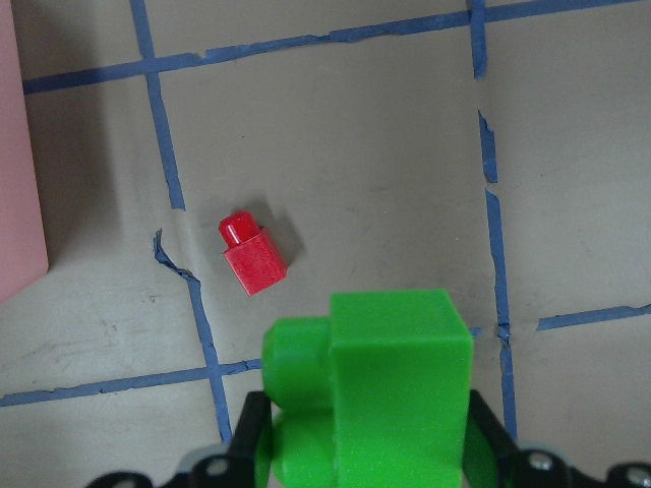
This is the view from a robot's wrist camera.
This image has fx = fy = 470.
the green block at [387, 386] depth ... 13.0cm
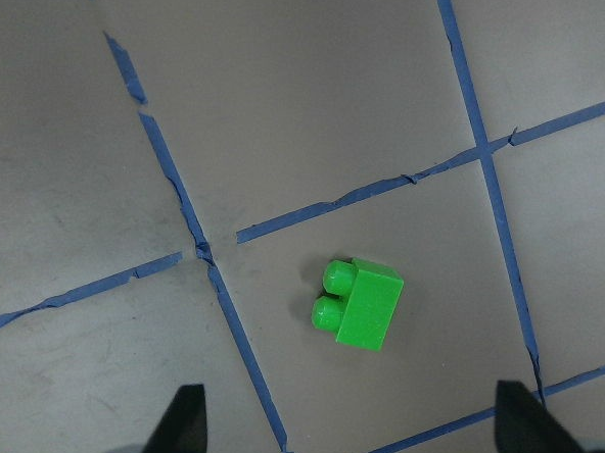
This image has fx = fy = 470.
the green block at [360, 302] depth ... 37.0cm
